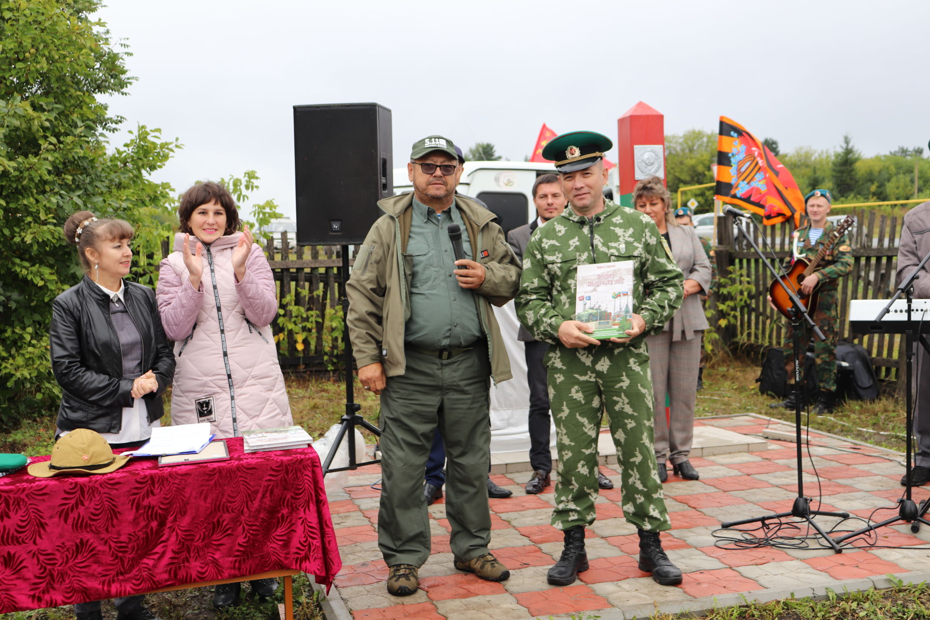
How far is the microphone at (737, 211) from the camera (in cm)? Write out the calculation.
Opposite edges: (723, 208), (753, 219)
Physical size across the line of sight: about 17.5 cm
Size in pixels = sqrt((753 - 723)^2 + (219 - 208)^2) = 32 px
Focal length: about 760 px
Depth = focal length * physical size / size in pixels = 760 * 17.5 / 32 = 415.6 cm
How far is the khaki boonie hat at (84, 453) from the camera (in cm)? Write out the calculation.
Opposite edges: (27, 466), (129, 459)
Physical size across the line of sight: about 38.4 cm
Size in pixels = sqrt((129 - 27)^2 + (466 - 459)^2) = 102 px
Depth = focal length * physical size / size in pixels = 760 * 38.4 / 102 = 286.1 cm
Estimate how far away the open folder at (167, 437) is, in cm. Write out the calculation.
Opposite edges: (121, 454), (204, 446)
Physical size across the line of sight: about 35.1 cm
Size in pixels = sqrt((204 - 121)^2 + (454 - 446)^2) = 83 px
Depth = focal length * physical size / size in pixels = 760 * 35.1 / 83 = 321.4 cm
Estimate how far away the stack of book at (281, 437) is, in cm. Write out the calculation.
Opposite edges: (243, 444), (311, 437)
Physical size across the line of sight: about 29.0 cm
Size in pixels = sqrt((311 - 243)^2 + (444 - 437)^2) = 68 px
Depth = focal length * physical size / size in pixels = 760 * 29.0 / 68 = 324.1 cm
